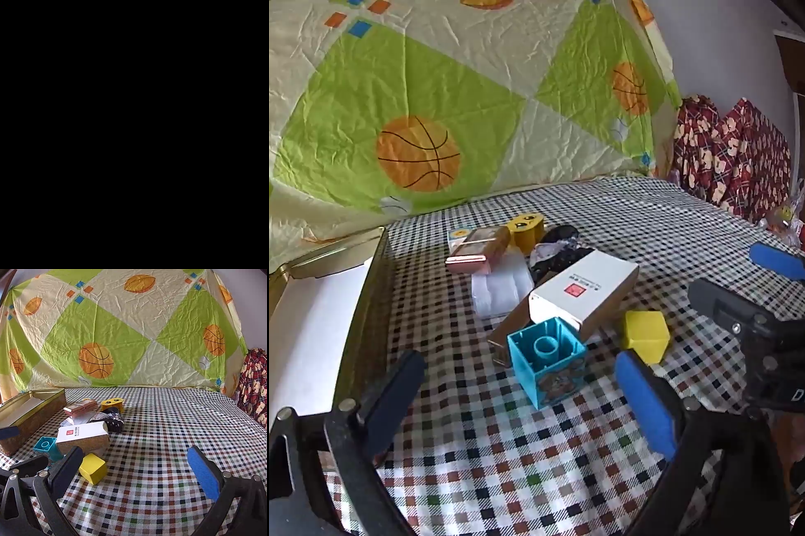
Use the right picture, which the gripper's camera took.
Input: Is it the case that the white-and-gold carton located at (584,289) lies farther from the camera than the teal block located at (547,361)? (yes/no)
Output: yes
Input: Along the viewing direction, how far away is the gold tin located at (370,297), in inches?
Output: The depth is 7.5 in.
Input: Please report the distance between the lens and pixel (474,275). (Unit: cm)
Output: 24.7 cm, roughly.
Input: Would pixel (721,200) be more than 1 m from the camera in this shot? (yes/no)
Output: no
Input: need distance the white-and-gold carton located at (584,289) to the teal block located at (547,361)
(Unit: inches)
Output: I'd say 2.6 in.
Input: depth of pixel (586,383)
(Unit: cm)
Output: Close to 16.9 cm.
